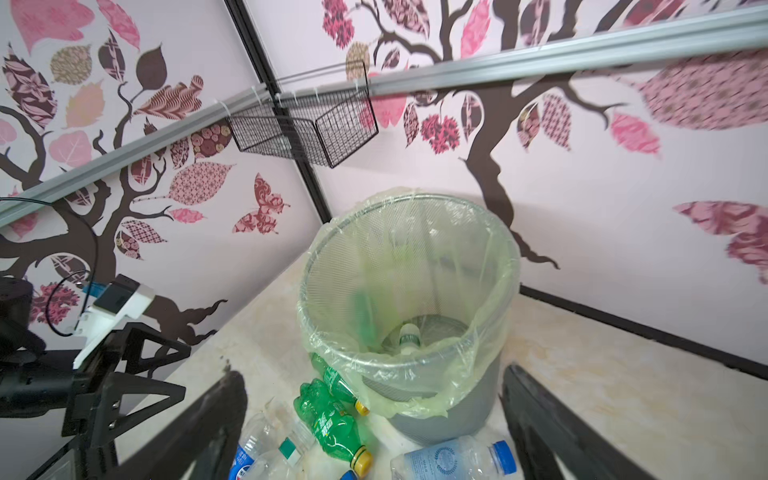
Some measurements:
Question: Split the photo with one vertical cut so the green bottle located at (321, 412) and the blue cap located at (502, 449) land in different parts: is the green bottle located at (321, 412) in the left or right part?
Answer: Left.

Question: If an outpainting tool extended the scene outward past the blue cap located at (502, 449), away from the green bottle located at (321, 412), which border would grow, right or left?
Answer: Right.

